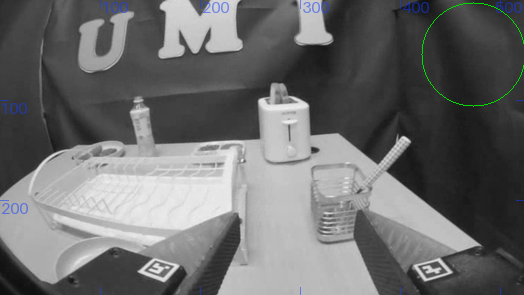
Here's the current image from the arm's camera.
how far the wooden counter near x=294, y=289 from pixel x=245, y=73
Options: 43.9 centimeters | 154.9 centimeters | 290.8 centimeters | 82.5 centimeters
82.5 centimeters
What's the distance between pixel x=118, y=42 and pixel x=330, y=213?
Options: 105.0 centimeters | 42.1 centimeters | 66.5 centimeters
105.0 centimeters
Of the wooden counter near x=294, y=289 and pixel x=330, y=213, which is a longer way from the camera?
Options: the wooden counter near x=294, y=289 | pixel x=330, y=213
pixel x=330, y=213
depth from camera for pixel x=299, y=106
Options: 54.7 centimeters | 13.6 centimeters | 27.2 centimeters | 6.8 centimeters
54.7 centimeters
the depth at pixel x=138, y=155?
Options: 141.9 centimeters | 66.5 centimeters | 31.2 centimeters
66.5 centimeters
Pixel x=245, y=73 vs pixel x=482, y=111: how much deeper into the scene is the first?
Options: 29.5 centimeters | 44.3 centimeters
44.3 centimeters
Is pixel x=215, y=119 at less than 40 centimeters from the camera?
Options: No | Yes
No
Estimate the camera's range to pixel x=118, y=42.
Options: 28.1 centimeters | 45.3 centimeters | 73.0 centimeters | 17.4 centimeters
73.0 centimeters
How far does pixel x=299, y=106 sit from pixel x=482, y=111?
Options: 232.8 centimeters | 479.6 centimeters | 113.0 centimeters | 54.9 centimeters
54.9 centimeters
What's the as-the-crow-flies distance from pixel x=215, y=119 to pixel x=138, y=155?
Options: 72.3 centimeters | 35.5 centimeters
35.5 centimeters
